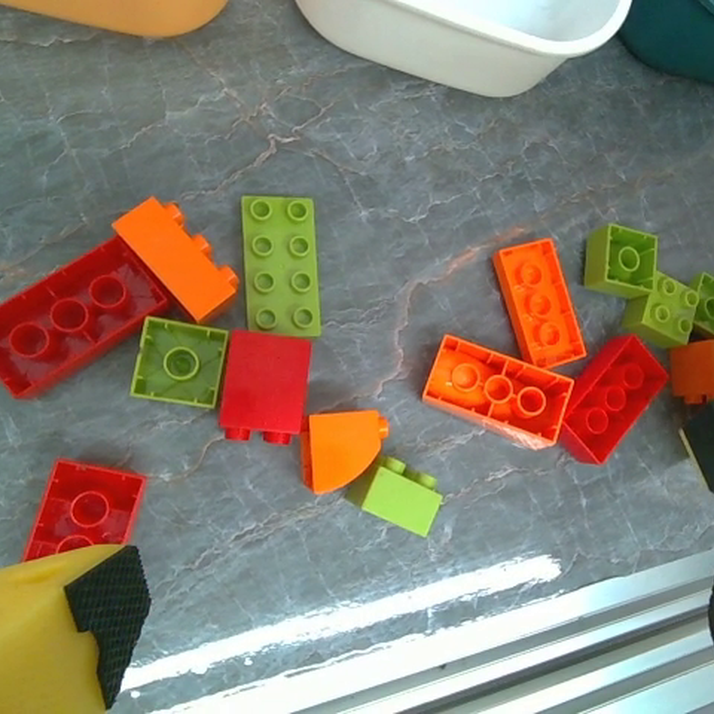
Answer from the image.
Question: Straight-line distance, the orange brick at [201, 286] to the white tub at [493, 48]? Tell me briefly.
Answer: 16.2 cm or so.

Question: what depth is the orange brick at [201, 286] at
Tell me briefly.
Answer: 22.5 cm from the camera.

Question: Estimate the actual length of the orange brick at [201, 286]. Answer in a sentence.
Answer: I'd say 5.0 cm.

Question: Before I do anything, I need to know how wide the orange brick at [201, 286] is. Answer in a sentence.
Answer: I'd say 2.4 cm.

